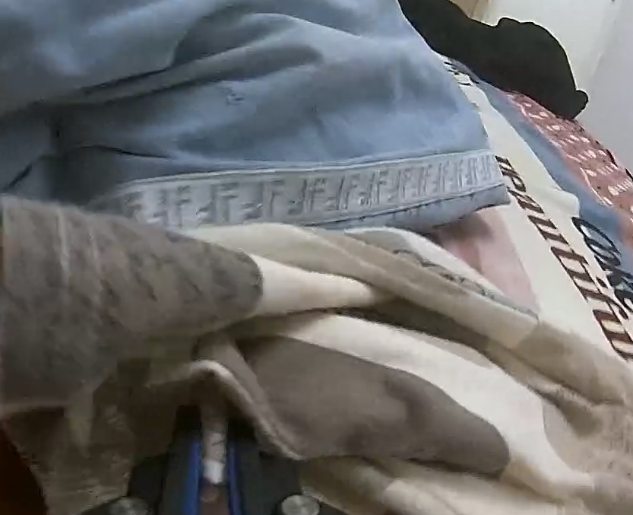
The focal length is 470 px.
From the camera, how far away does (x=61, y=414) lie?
0.084 m

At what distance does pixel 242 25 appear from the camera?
16.9 cm

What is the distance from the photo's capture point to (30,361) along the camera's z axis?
0.074 metres

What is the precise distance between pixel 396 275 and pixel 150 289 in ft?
0.247

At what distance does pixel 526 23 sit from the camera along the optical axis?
0.902 m

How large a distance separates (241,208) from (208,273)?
0.082 metres

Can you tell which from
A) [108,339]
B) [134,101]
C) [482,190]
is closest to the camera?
[108,339]

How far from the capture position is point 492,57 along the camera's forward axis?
0.931 metres

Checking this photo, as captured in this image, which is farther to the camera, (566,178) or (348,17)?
(566,178)

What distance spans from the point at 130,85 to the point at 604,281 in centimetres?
38.3

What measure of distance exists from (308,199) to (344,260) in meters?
0.064

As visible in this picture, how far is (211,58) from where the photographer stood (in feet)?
0.544

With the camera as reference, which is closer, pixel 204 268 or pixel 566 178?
pixel 204 268

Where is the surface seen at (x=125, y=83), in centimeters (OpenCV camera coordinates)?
(-6.6, -6.5, 15.1)

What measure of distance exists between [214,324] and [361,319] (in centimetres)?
4.6

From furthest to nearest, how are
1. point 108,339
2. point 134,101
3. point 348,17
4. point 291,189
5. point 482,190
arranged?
point 482,190 → point 348,17 → point 291,189 → point 134,101 → point 108,339

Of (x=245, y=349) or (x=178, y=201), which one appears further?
(x=178, y=201)

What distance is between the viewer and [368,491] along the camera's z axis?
112mm

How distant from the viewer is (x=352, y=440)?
0.110 metres

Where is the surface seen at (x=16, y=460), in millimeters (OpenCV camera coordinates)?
(-86, 60, 107)

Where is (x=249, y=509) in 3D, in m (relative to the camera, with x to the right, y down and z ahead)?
(-0.011, 0.046, 0.076)

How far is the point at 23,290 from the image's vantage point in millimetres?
71

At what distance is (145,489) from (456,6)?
47.53 inches
